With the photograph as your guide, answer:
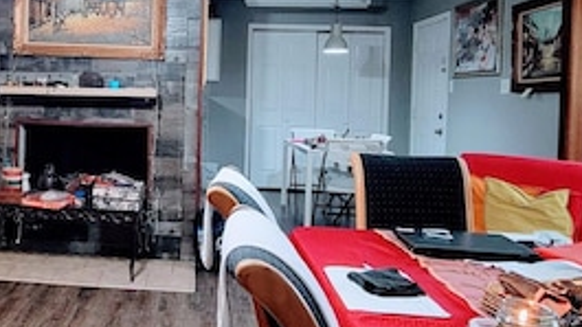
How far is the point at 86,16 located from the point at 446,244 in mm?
2830

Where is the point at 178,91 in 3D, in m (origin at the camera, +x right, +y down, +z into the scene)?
(-0.78, -0.50, 3.91)

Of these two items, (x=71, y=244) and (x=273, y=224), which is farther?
(x=71, y=244)

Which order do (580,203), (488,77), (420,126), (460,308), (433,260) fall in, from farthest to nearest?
(420,126) > (488,77) > (580,203) > (433,260) > (460,308)

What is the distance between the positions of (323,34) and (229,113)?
4.82 ft

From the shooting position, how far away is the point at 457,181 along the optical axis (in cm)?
253

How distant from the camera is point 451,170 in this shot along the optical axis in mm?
2534

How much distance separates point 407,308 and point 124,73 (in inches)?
116

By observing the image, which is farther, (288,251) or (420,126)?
(420,126)

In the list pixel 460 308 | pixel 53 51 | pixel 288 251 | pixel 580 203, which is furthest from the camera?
pixel 53 51

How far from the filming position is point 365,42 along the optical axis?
7.21 meters

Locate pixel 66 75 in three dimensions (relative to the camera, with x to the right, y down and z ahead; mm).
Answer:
(-1550, -600, 3762)

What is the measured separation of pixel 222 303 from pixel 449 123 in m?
4.82

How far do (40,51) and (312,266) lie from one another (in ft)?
9.42

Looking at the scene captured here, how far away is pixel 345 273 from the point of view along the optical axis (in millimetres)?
1608

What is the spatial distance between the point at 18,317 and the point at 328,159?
3.60 metres

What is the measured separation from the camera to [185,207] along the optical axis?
4.03 m

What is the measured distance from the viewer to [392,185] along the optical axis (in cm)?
246

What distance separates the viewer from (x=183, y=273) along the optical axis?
12.4ft

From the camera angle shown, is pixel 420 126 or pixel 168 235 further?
pixel 420 126

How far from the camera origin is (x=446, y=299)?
1506 mm

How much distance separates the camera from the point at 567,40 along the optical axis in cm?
400

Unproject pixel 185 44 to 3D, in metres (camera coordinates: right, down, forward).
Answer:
(-0.72, -0.81, 3.87)
